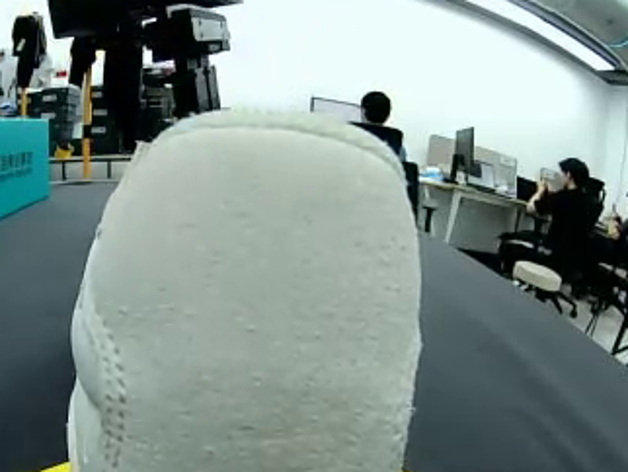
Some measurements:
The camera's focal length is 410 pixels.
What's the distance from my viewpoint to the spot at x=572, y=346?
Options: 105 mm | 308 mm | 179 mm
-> 308 mm
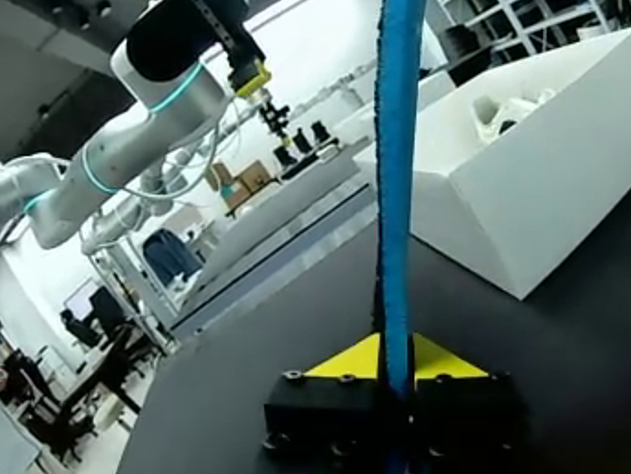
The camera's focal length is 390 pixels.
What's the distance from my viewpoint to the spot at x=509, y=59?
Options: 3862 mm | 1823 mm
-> 3862 mm
